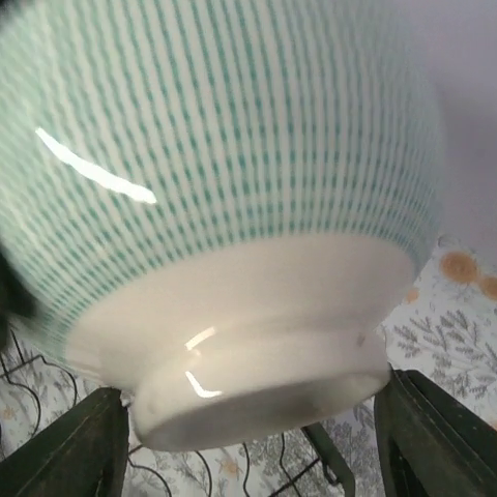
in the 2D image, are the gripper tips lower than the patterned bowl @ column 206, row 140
yes
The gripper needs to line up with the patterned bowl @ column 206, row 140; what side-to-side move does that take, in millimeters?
left by 6 mm
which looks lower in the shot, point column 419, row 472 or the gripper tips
point column 419, row 472
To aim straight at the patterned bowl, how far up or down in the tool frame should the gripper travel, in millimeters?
up by 59 mm
